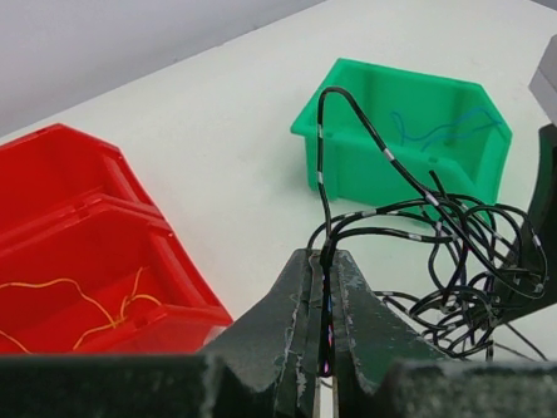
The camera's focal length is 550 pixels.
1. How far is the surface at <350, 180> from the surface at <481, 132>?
137 mm
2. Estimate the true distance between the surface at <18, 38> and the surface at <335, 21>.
389 mm
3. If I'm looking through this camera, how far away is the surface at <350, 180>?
484 mm
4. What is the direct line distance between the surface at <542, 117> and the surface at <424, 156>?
230 mm
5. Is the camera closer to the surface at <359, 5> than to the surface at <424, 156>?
nope
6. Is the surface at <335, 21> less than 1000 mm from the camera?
yep
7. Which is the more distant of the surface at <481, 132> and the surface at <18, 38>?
the surface at <18, 38>
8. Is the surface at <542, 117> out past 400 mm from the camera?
yep
